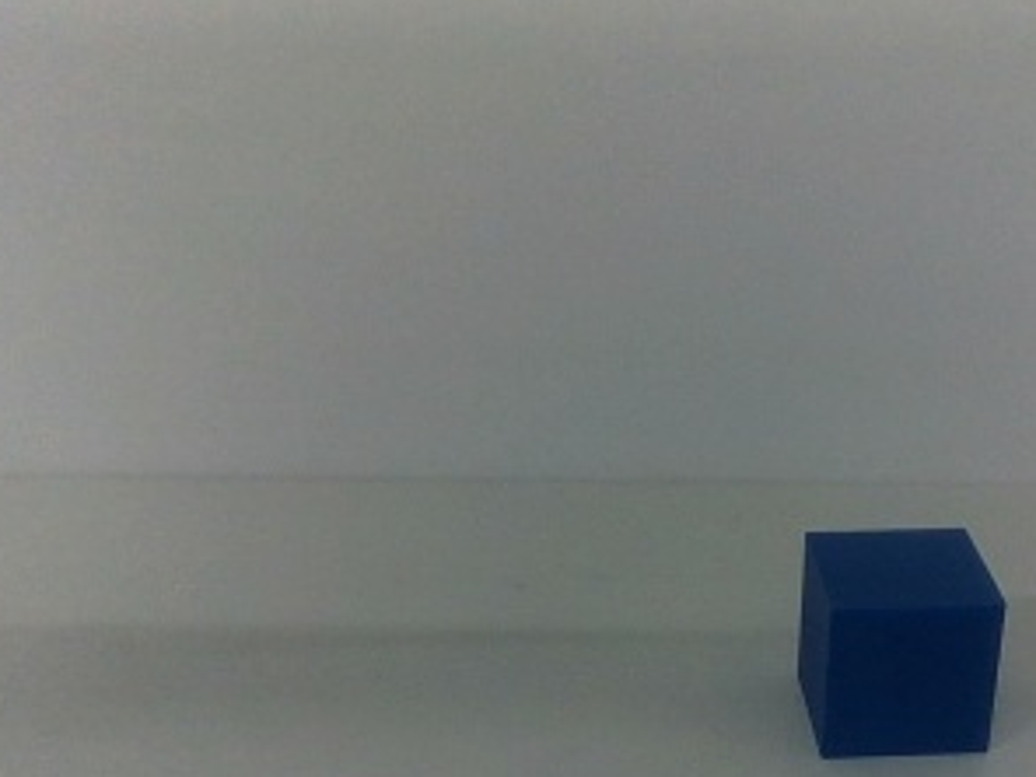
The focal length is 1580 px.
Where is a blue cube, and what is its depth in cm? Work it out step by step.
Location: (904, 603)
Edge pixels: (901, 533), (901, 754)
Size in the image = 754 - 533 = 221 px
Actual size ≈ 6.7 cm
Distance from the camera = focal length * actual size / size in the image = 1580 * 6.7 / 221 = 47.9 cm
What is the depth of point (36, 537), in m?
0.588
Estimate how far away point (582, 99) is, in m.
0.585
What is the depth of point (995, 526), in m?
0.623
